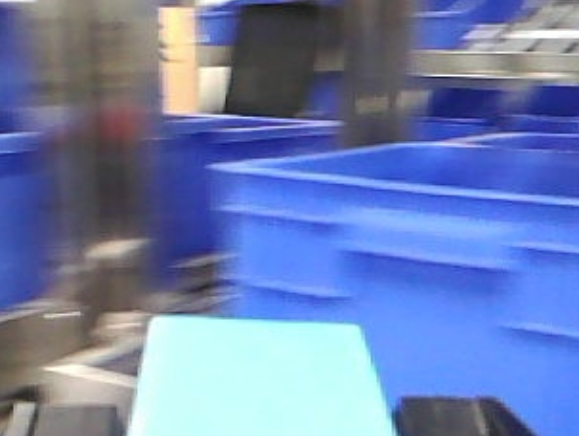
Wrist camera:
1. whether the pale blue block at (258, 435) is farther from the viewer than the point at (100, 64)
no
